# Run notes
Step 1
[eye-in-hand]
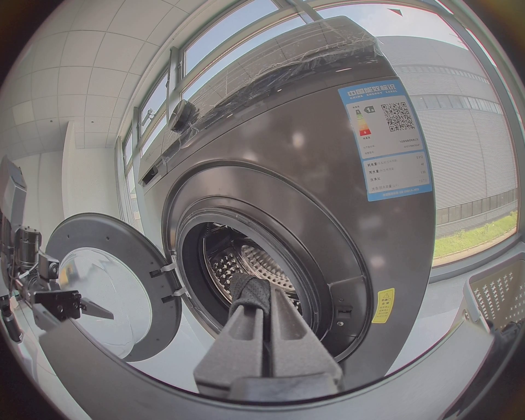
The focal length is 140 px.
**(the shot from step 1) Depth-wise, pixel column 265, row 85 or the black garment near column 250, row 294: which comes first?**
the black garment near column 250, row 294

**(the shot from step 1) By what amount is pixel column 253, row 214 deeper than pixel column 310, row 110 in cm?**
roughly 6.5 cm

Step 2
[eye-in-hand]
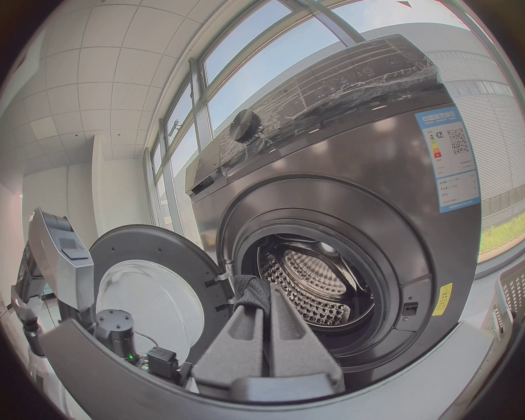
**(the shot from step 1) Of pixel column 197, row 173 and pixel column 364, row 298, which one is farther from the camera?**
pixel column 197, row 173

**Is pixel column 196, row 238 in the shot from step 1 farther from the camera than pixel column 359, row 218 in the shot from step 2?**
yes

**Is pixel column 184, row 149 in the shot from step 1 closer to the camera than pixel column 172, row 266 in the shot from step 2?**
yes

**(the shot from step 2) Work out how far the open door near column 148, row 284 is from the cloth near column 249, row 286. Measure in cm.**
roughly 34.5 cm

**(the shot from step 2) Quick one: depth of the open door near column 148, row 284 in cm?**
roughly 25.4 cm

